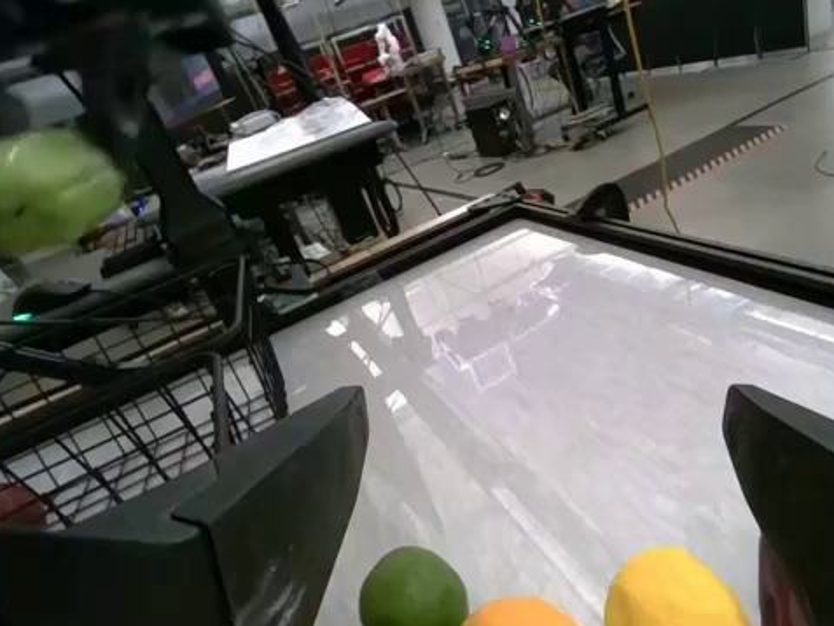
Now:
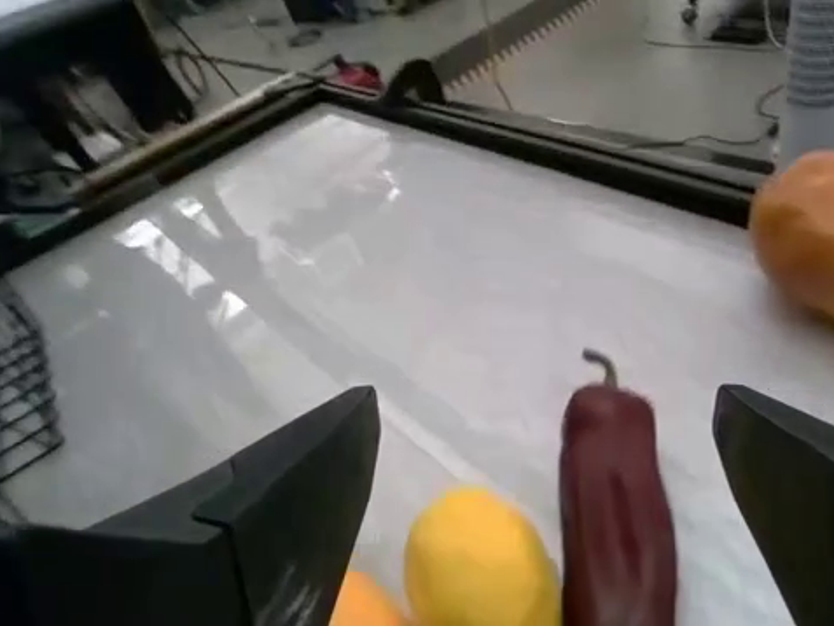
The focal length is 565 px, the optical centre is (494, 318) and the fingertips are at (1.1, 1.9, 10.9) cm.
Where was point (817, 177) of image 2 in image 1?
out of view
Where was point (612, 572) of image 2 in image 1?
out of view
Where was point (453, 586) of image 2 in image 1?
out of view
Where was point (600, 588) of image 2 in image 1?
out of view
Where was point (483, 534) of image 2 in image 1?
[690, 588]
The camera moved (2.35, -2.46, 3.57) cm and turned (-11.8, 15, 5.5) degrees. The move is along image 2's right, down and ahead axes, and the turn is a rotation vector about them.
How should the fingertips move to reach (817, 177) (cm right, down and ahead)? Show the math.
In image 1: out of view, so can't triangulate
Depth by eye ≈ 25.6 cm
Right of the camera ≈ 14.8 cm
Down from the camera ≈ -6.4 cm
Offset = (right, down, depth) − fingertips = (14.8, -6.4, 25.6) − (1.1, 1.9, 10.9) = (13.7, -8.3, 14.7) cm
Is that point where the fingertips would close? no
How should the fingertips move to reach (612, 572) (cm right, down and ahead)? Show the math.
In image 1: out of view, so can't triangulate
Depth by eye ≈ 17.7 cm
Right of the camera = (x − centre x) × depth / focal length = (612 − 494) × 17.7 / 565 = 3.7 cm
Down from the camera = (y − centre y) × depth / focal length = (572 − 318) × 17.7 / 565 = 8.0 cm
Offset = (right, down, depth) − fingertips = (3.7, 8.0, 17.7) − (1.1, 1.9, 10.9) = (2.6, 6.1, 6.8) cm
Is that point where the fingertips would close? no
